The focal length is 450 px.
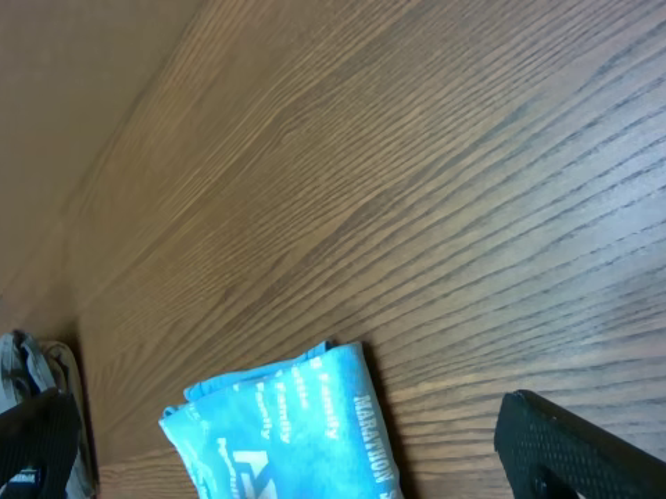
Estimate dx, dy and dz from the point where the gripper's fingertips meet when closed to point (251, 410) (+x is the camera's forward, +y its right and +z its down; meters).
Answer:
(0.234, -0.051, 0.085)

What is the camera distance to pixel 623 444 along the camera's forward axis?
0.240 ft

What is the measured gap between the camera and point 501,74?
250mm

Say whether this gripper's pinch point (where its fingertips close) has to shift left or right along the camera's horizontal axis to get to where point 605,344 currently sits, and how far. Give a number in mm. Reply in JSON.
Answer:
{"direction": "right", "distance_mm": 138}

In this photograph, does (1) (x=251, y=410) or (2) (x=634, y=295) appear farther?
(1) (x=251, y=410)

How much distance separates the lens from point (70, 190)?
60.9cm

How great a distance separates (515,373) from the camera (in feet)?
0.820

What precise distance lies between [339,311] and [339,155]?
10.9cm

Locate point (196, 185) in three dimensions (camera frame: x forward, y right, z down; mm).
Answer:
(425, -133, -63)

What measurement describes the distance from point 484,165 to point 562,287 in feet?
0.246

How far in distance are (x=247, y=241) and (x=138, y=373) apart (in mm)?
254

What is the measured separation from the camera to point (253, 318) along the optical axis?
1.245 ft

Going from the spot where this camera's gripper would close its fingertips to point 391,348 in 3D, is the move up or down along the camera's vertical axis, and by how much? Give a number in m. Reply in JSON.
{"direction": "down", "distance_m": 0.030}

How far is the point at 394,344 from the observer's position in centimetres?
29.5

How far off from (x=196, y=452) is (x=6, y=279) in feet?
2.200

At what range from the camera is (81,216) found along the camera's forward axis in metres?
0.600

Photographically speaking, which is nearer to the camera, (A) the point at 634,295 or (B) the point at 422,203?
(A) the point at 634,295

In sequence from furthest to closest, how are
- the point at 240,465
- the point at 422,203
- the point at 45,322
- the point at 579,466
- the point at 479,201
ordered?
the point at 45,322 > the point at 240,465 > the point at 422,203 > the point at 479,201 > the point at 579,466

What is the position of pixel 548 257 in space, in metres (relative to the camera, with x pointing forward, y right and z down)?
(0.238, 0.108, 0.004)

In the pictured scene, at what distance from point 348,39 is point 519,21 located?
0.112 m

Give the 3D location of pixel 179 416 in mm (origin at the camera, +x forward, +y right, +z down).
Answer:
(387, -136, 148)

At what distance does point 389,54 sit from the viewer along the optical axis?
0.291 meters

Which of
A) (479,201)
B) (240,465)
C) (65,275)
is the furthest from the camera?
(65,275)

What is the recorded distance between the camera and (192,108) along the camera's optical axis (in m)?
0.427

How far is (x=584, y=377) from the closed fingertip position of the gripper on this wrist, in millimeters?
191

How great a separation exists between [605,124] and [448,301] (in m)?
0.118
